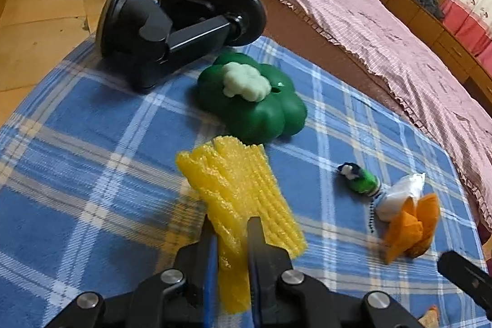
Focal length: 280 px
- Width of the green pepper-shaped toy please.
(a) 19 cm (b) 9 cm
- (b) 9 cm
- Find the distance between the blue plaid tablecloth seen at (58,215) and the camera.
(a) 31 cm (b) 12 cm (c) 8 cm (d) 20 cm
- (b) 12 cm
